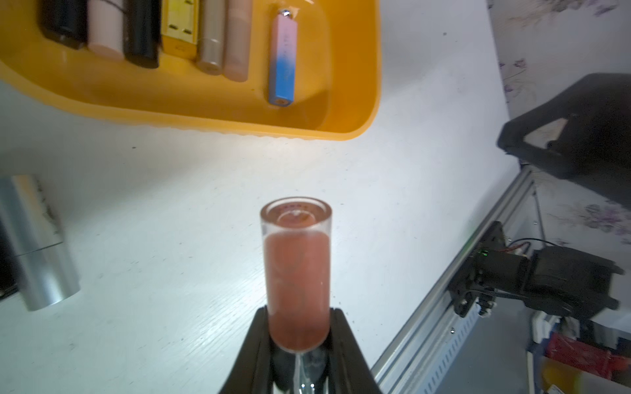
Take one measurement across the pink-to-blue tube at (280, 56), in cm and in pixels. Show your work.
Real size ≈ 2.4 cm
Opposite edges: (270, 56), (296, 57)
Size in pixels = sqrt((296 - 270)^2 + (57 - 56)^2) = 26 px
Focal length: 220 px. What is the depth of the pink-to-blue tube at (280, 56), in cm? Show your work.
Depth = focal length * real size / size in pixels = 220 * 2.4 / 26 = 20.3 cm
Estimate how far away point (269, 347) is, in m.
0.072
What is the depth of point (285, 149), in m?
0.228
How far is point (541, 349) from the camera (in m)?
0.572
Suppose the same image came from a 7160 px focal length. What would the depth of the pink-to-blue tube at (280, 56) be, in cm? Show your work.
Depth = focal length * real size / size in pixels = 7160 * 2.4 / 26 = 660.9 cm
